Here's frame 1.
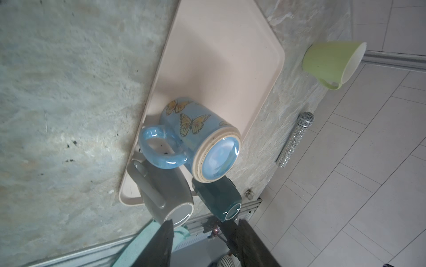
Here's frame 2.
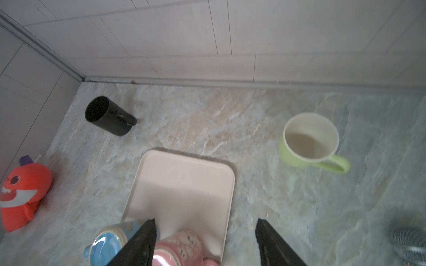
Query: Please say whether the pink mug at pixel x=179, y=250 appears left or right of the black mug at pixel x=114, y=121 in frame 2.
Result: right
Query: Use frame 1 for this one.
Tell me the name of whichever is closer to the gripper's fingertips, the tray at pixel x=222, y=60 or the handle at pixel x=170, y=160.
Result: the handle
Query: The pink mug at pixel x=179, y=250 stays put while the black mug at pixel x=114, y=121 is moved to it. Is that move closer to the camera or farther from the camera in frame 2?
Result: closer
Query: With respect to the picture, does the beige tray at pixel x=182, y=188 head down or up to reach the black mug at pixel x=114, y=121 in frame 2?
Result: up
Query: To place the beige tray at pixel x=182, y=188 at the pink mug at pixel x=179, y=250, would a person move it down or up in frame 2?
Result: down
